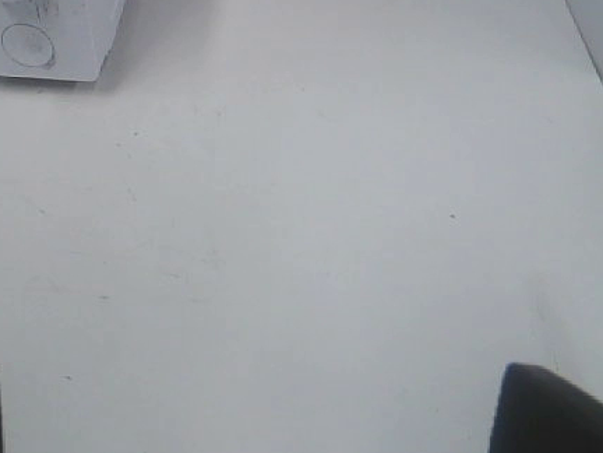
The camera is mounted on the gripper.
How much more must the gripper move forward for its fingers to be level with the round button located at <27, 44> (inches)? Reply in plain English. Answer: It's 16.4in.
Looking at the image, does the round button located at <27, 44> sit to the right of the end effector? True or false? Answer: False
